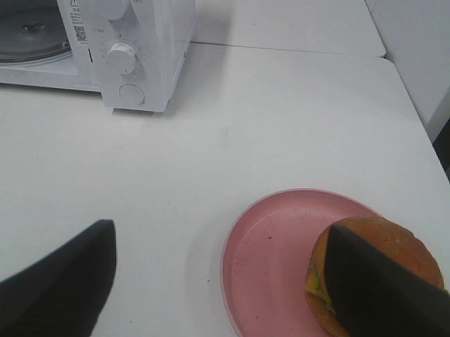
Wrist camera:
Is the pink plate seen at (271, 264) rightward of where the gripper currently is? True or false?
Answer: True.
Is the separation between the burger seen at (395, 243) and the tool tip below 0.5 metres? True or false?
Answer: True.
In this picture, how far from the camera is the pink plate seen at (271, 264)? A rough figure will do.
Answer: 0.37 metres.
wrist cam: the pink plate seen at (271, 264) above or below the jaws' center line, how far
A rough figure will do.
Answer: 0.17 metres down.
